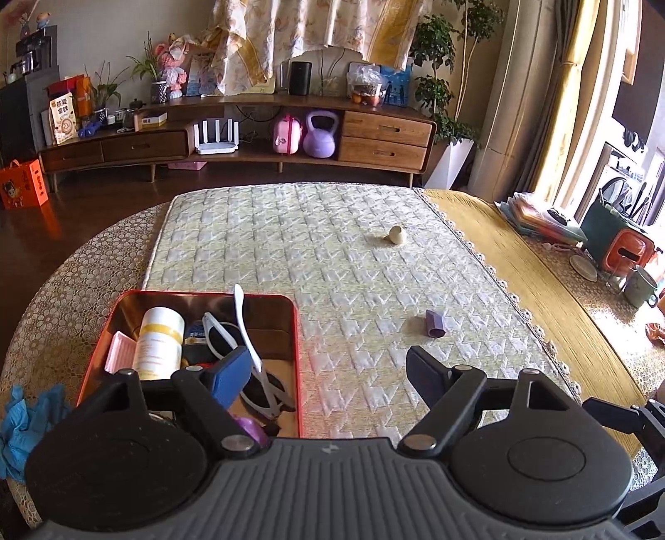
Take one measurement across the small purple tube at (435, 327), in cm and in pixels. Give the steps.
Real span ≈ 3.4 cm
Edge pixels: (434, 310), (436, 338)
Apparent span = √((436 - 434)² + (338 - 310)²) = 28 px
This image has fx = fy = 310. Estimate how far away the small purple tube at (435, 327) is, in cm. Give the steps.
Depth = focal length · real span / apparent span = 310 · 3.4 / 28 = 37.6 cm
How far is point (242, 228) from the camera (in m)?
0.482
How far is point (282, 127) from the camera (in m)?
1.524
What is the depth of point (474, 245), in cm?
53.1
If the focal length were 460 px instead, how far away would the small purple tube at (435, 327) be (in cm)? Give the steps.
Depth = focal length · real span / apparent span = 460 · 3.4 / 28 = 55.9 cm
